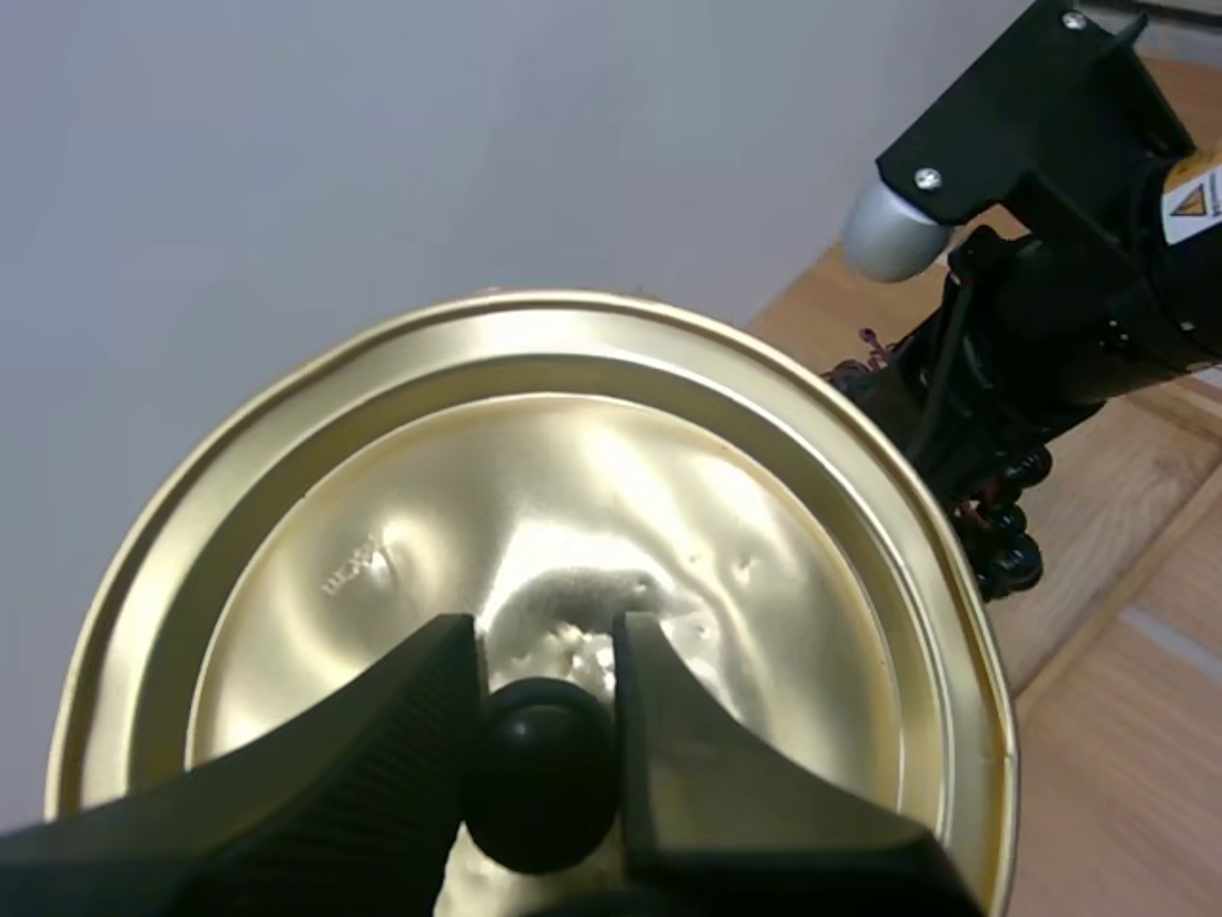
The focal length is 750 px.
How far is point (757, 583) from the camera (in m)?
0.146
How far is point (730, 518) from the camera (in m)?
0.148
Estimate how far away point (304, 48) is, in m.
0.271
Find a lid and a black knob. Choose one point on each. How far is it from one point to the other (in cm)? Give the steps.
Lid: at (537, 463), depth ≈ 14.9 cm
Black knob: at (541, 793), depth ≈ 10.9 cm
Difference across the image ≈ 4.9 cm
Depth difference = 14.9 - 10.9 = 4.0 cm
Total distance = √(difference across the image² + depth difference²) = √(4.9² + 4.0²) = 6.3 cm
